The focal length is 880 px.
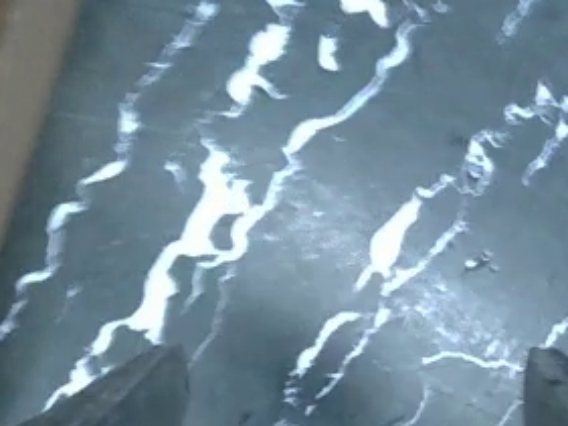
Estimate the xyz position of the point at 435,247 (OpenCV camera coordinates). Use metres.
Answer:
(0.050, 0.011, 0.286)

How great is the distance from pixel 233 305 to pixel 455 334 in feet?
0.239

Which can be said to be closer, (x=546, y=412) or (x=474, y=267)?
(x=546, y=412)

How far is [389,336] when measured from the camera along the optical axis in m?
0.283

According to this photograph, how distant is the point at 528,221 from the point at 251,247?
0.092 meters

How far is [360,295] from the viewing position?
0.934 ft

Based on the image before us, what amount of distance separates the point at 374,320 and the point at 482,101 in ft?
0.267

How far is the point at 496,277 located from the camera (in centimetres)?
28.5

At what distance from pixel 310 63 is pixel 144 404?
18.4 centimetres

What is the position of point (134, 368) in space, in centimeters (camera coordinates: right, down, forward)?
(-2.2, 2.4, 13.5)

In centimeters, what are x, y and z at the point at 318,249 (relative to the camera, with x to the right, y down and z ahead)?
(1.2, 1.2, 28.7)

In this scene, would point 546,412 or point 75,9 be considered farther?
point 75,9

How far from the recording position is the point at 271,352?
0.929 ft

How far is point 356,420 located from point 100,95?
5.26 inches

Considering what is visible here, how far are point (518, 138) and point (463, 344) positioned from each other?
72 mm

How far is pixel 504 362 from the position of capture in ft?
0.923

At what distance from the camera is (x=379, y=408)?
0.280 m

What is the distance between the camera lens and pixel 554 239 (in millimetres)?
286

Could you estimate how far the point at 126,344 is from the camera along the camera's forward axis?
28.4 centimetres

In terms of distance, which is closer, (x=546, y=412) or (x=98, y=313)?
(x=546, y=412)

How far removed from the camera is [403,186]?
28.9cm
